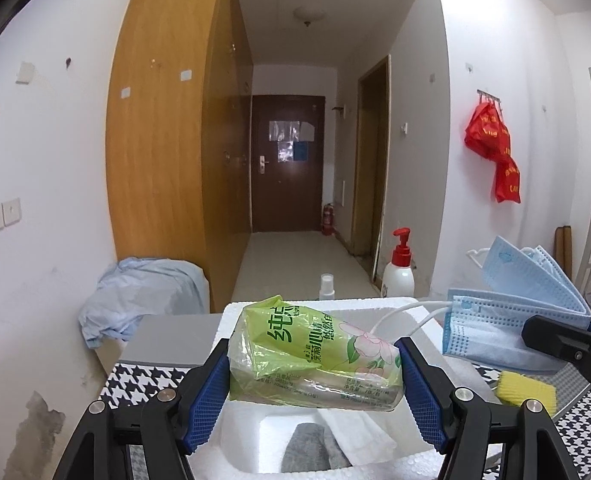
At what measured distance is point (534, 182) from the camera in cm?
124.7

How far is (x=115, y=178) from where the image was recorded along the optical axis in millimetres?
1169

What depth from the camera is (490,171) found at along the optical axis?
1206 mm

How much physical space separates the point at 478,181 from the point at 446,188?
24.2 centimetres

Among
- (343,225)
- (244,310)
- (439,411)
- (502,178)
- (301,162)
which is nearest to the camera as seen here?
(439,411)

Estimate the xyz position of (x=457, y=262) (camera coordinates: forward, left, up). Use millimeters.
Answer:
(1357, -964, -112)

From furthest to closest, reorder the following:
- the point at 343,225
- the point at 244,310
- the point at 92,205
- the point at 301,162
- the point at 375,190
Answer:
the point at 301,162, the point at 343,225, the point at 375,190, the point at 92,205, the point at 244,310

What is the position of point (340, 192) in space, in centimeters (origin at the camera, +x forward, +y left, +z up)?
(336.4, -58.1, 62.1)

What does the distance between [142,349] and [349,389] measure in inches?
16.73

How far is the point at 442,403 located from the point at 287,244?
327.6cm

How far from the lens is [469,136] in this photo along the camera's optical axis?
1.088 meters

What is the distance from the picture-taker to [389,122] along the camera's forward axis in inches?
73.22

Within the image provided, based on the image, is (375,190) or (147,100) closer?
(147,100)

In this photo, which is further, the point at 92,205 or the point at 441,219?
the point at 441,219

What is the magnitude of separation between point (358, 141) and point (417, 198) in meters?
1.292

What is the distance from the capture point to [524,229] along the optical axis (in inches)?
52.79

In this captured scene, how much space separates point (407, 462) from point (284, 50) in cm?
370.9

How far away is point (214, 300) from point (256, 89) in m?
3.136

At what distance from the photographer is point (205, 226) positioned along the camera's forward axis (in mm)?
1339

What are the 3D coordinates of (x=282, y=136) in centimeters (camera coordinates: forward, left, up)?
(355.0, 19.8, 147.3)

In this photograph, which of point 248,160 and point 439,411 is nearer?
point 439,411

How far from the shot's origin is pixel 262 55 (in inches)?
114.65

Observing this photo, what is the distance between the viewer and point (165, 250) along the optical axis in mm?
1319
